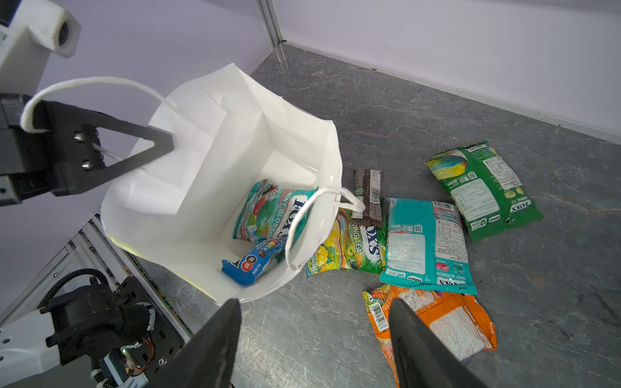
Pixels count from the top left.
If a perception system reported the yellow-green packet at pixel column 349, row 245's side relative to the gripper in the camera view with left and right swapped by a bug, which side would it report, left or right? left
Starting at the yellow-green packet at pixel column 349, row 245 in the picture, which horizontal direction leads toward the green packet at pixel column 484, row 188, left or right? right
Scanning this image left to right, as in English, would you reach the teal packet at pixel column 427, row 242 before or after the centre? after
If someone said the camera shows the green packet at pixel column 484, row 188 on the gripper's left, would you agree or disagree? disagree
